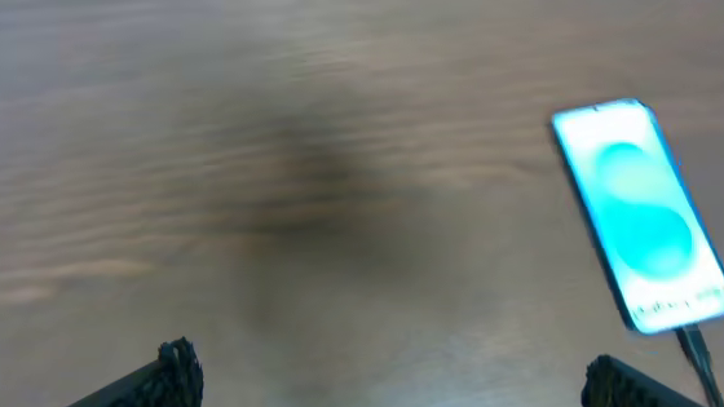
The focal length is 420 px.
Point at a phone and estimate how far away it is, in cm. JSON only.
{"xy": [657, 253], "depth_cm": 27.6}
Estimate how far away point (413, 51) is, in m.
0.319
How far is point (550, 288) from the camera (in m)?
0.272
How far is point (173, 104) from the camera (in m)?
0.292
